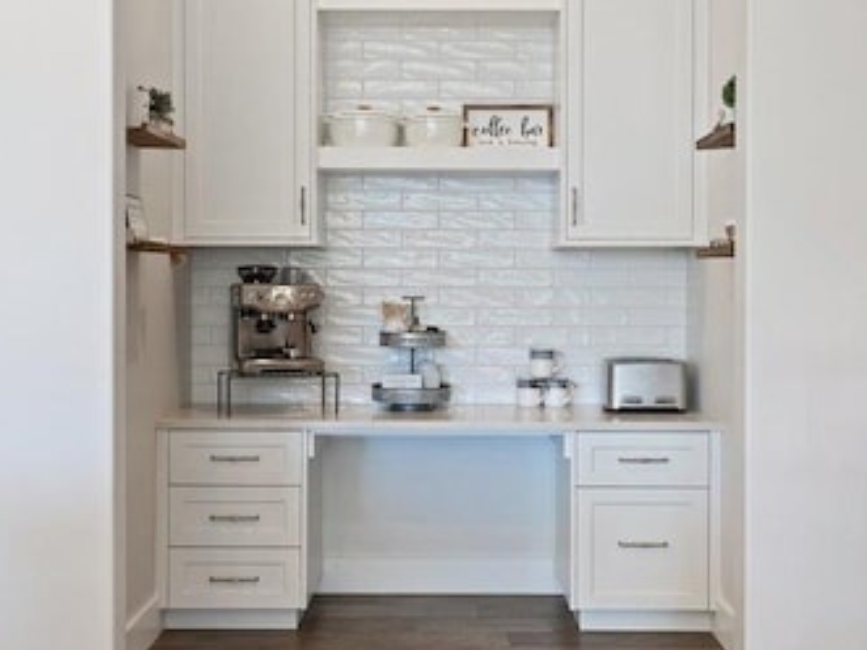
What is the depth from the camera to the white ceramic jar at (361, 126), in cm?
466.0
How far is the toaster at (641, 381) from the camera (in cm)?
455.5
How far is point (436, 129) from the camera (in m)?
4.695
